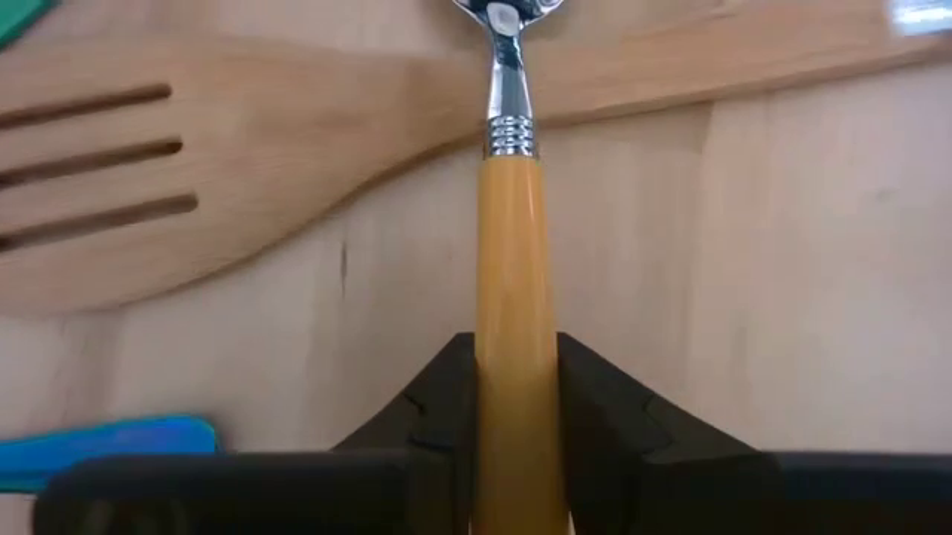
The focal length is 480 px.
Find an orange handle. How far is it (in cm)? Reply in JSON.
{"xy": [521, 495], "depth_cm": 8.0}
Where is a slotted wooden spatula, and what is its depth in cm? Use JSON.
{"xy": [186, 143], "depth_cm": 10.9}
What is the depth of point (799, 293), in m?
0.127
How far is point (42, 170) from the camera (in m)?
0.105
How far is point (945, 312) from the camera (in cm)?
13.1
